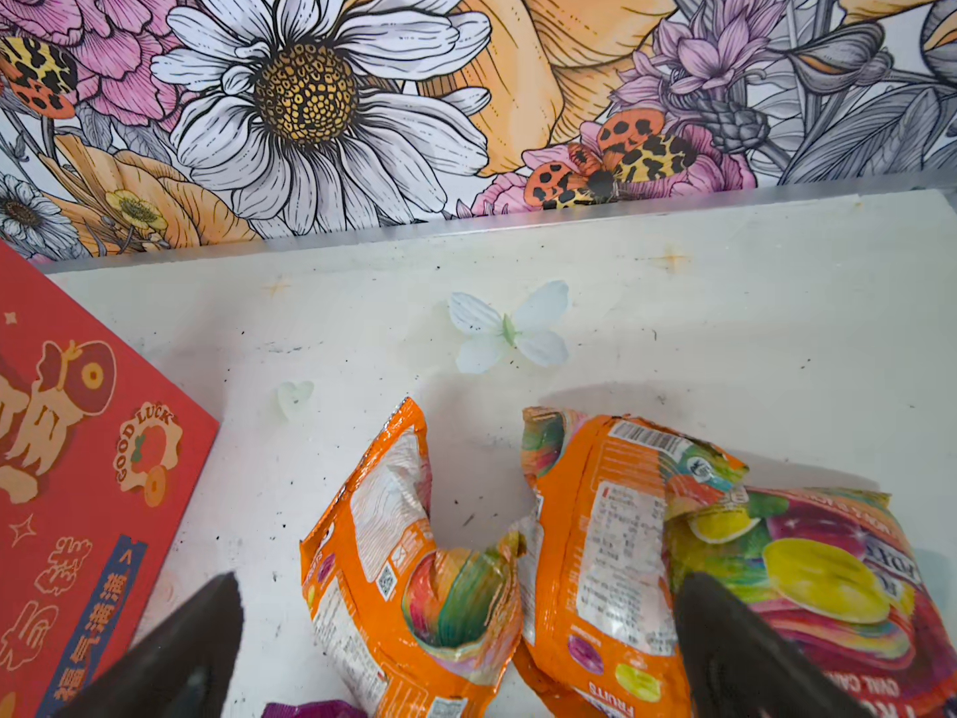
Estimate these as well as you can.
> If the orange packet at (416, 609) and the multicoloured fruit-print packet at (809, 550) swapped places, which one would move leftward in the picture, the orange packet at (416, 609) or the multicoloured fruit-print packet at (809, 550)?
the multicoloured fruit-print packet
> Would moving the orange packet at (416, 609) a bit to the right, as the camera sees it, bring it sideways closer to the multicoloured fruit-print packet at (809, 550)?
yes
